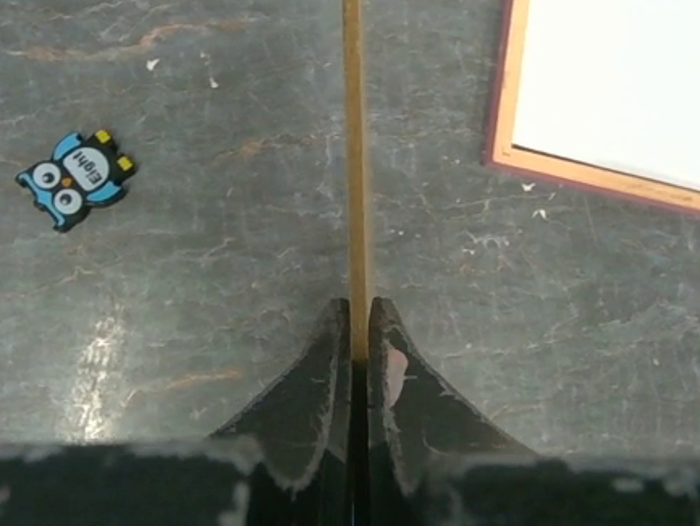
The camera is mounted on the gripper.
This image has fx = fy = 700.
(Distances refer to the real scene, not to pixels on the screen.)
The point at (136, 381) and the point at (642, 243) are 17 inches apart.
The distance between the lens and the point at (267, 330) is 21 inches.
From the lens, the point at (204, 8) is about 21 inches away.
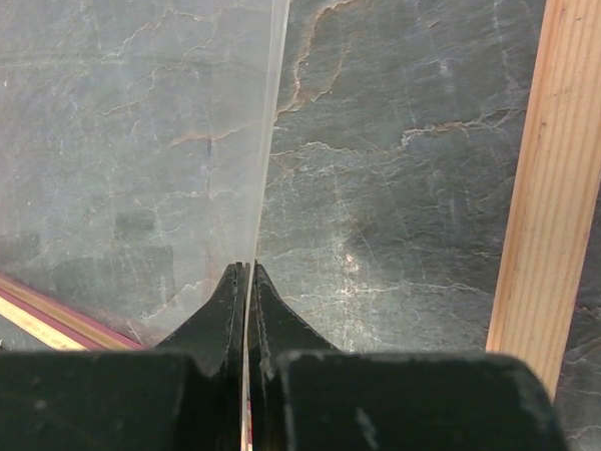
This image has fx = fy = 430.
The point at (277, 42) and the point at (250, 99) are 1 inch apart.
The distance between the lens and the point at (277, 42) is 7 inches.
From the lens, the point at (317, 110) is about 7 inches away.
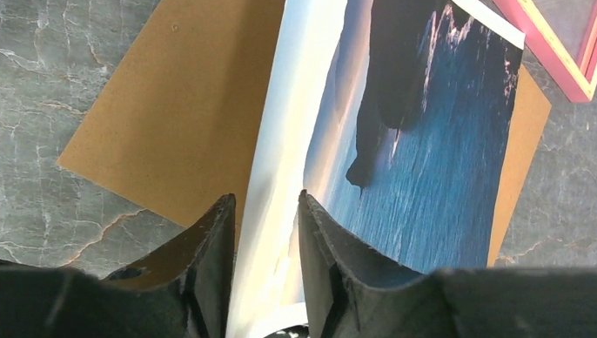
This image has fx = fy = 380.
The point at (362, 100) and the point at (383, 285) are 9 inches apart.
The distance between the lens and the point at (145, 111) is 8 inches.
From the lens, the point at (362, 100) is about 11 inches away.
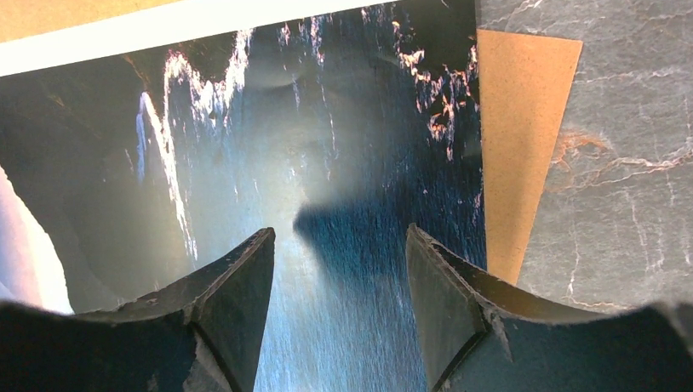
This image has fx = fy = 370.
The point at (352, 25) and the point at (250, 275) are 4 inches apart.
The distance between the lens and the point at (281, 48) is 6 inches.
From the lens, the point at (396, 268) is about 6 inches away.
